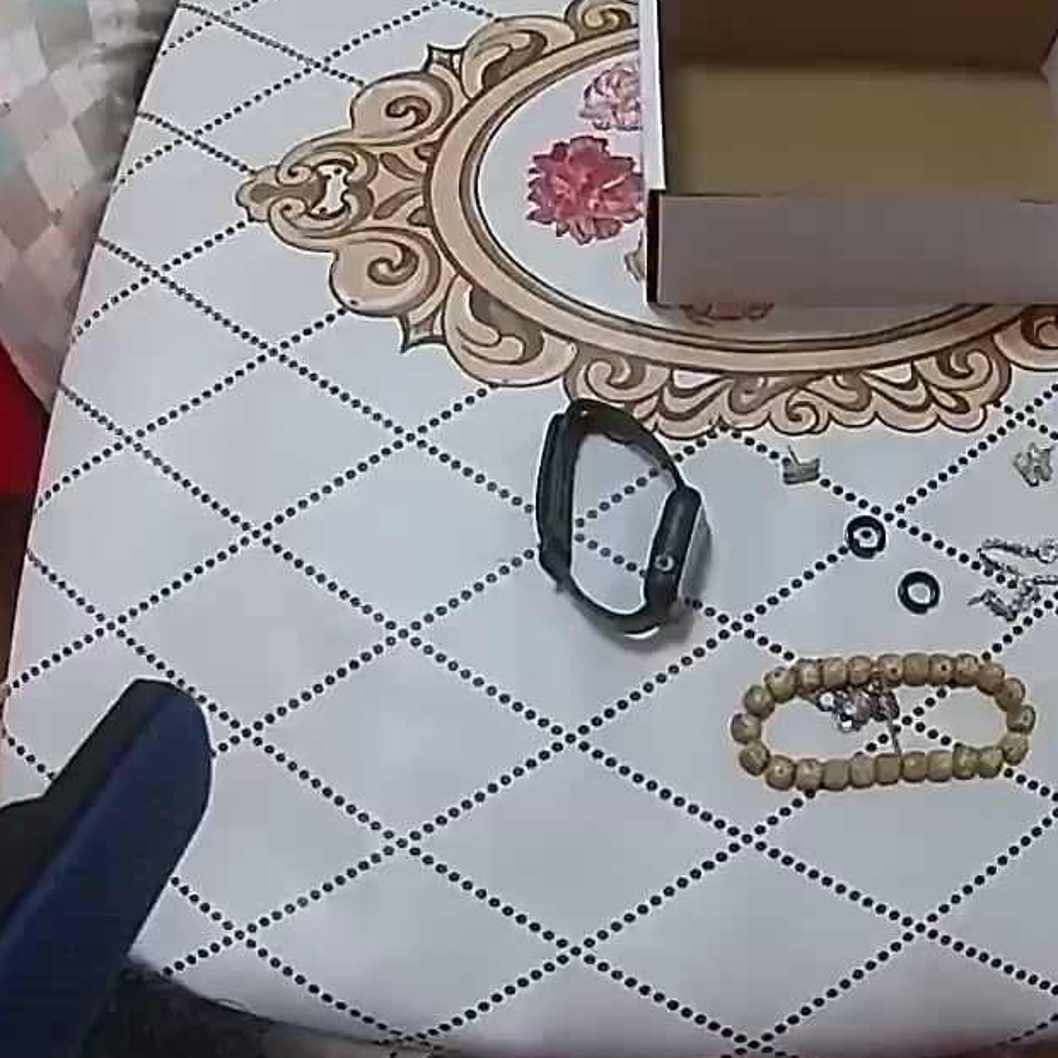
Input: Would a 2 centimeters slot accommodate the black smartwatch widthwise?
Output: No
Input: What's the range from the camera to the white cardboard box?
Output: Around 41 centimeters
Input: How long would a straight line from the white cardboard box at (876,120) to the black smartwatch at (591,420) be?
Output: Around 17 centimeters
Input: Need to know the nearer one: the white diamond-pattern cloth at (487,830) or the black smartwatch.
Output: The white diamond-pattern cloth
